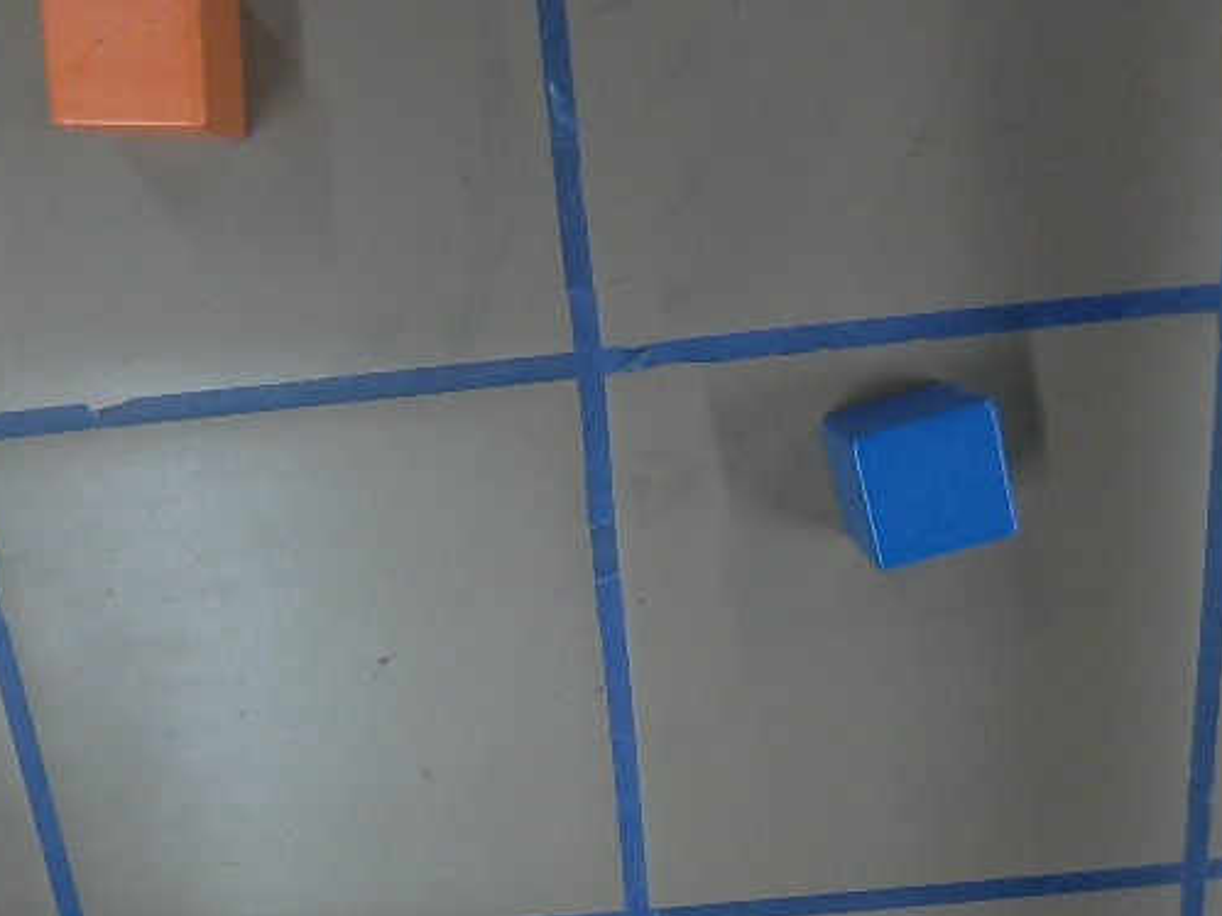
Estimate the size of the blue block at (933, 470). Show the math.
Actual size ≈ 6.1 cm
Opposite edges: (835, 496), (1006, 451)
Size in the image = √((1006 - 835)² + (496 - 451)²) = 177 px
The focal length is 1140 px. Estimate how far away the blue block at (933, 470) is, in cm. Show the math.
Distance from the camera = focal length · actual size / size in the image = 1140 · 6.1 / 177 = 39.3 cm
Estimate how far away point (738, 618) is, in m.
0.45
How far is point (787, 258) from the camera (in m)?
0.41
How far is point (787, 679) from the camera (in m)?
0.46
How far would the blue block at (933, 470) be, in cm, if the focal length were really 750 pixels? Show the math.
Distance from the camera = focal length · actual size / size in the image = 750 · 6.1 / 177 = 25.8 cm
